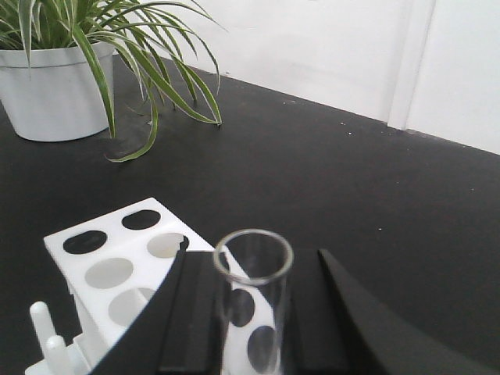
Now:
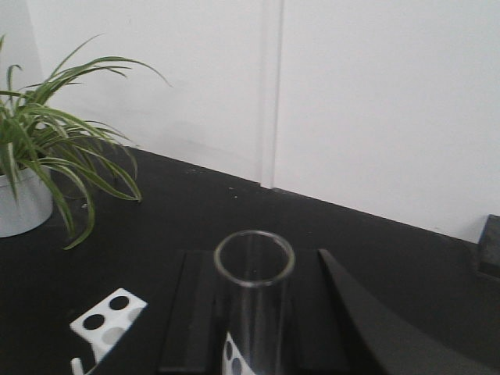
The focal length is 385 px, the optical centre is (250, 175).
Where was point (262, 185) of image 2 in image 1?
[389, 125]
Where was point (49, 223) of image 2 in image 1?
[104, 134]
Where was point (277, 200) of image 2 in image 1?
[413, 144]
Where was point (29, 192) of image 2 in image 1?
[79, 84]
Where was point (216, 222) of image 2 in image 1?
[320, 159]
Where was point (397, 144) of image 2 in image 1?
out of view
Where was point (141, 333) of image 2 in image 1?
on the gripper
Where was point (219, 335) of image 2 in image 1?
on the gripper
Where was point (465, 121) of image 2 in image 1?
out of view
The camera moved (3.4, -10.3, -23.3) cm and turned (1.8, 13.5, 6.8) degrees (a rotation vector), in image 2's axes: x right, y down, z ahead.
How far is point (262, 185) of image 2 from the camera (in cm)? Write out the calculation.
Same point in image 1: (389, 125)
Lens distortion: small
With the camera's turn undone = (389, 125) rotated by (-1.8, -13.5, -6.8) degrees = (287, 130)
Parallax in y = 130 - 185 = -55 px
Pixels from centre = 130 - 175 = -45 px
Depth = (focal length · move down - pixels from centre · move ahead) / parallax = (385 · (-10.3) - (-45) · (-23.3)) / (-55) = (-3965.5 - 1048.5) / (-55) = -5014 / (-55) = 91.2 cm
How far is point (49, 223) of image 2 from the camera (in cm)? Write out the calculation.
Same point in image 1: (104, 134)
Lens distortion: small
With the camera's turn undone = (104, 134) rotated by (-1.8, -13.5, -6.8) degrees = (-15, 167)
Parallax in x = -15 - 49 = -64 px
Pixels from centre = -15 - 250 = -265 px
Depth = (focal length · move right - pixels from centre · move ahead) / parallax = (385 · 3.4 - (-265) · (-23.3)) / (-64) = (1309 - 6174.5) / (-64) = -4865.5 / (-64) = 76.0 cm
